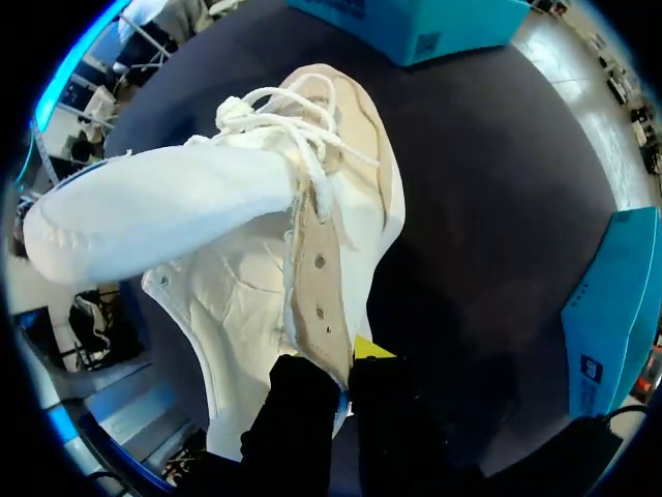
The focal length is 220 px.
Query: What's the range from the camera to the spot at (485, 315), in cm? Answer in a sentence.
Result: The distance from the camera to the spot at (485, 315) comes out to 20.6cm.
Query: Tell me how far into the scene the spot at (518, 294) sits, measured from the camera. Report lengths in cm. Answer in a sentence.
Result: The camera sees the spot at (518, 294) at a depth of 20.0cm.
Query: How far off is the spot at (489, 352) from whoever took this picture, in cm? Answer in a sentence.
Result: The distance from the camera to the spot at (489, 352) comes out to 20.6cm.
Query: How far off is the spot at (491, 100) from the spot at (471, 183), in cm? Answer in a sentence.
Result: The 3D distance between the spot at (471, 183) and the spot at (491, 100) comes to 15.0cm.
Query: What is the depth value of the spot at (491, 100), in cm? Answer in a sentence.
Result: The spot at (491, 100) lies at roughly 19.4cm from the camera.
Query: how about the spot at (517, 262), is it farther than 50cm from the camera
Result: No
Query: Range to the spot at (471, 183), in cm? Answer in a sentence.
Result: The scene depth at the spot at (471, 183) is 20.4cm.
